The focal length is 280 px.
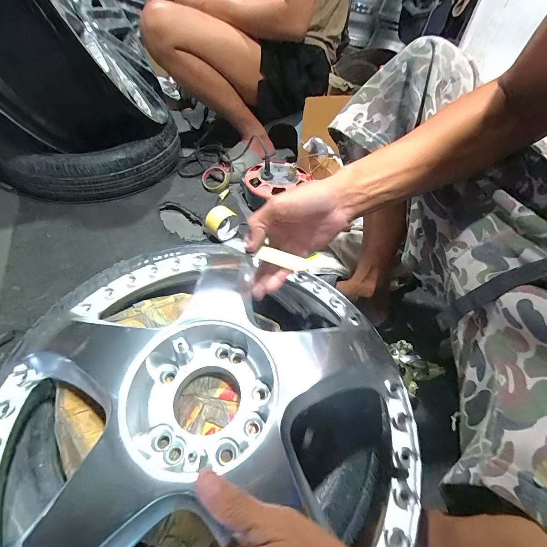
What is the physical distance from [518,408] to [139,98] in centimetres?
101.8

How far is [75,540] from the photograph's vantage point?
20.4 centimetres

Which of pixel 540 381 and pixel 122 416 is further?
pixel 122 416

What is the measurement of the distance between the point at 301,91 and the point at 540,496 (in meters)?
1.030

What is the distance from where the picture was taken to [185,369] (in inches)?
12.86

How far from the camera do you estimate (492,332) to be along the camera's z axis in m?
0.279

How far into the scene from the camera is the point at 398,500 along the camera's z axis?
258 millimetres

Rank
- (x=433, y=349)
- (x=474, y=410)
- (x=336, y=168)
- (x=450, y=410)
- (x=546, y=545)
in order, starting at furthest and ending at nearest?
(x=336, y=168), (x=433, y=349), (x=450, y=410), (x=474, y=410), (x=546, y=545)

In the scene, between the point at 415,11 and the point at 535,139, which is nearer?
the point at 535,139

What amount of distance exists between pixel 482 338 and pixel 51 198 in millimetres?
1034

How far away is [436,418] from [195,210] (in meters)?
0.769

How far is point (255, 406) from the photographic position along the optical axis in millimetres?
313

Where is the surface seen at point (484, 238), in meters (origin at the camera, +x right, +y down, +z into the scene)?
(0.243, -0.041, 0.326)

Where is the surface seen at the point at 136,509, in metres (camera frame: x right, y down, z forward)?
(-0.103, 0.178, 0.214)

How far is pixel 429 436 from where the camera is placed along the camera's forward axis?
48.7cm

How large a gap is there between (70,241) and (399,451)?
33.35 inches

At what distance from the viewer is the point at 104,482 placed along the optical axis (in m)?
0.221

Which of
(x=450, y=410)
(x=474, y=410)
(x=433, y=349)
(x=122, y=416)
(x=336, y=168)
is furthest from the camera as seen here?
(x=336, y=168)

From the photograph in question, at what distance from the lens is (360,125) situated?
1.491 ft

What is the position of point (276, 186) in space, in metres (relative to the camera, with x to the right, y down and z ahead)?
(0.009, -0.257, 0.833)

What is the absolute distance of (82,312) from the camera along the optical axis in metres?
0.376

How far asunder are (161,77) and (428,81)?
1295mm
